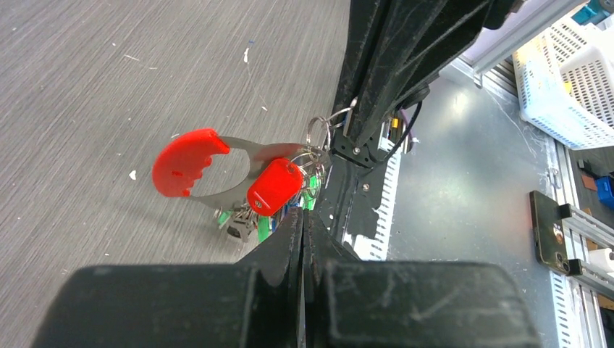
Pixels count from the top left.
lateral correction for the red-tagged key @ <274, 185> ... left
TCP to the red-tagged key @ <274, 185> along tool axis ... 0.03 m
